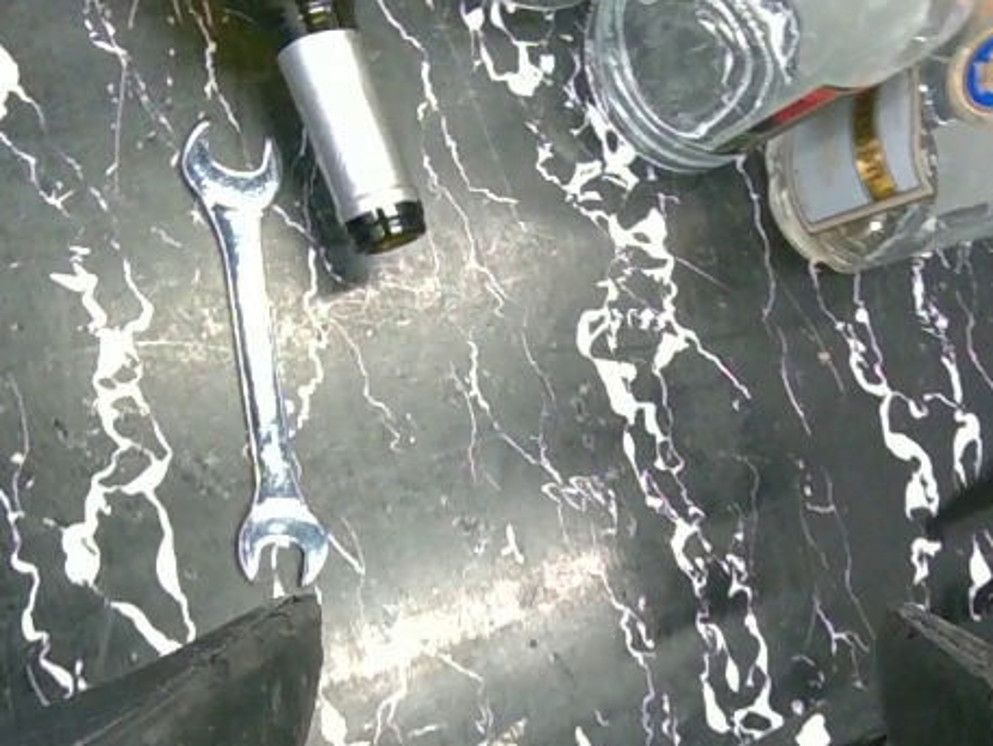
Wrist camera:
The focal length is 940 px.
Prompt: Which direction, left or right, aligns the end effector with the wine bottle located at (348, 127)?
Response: left

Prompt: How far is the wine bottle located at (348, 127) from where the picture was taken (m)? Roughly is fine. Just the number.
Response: 0.31

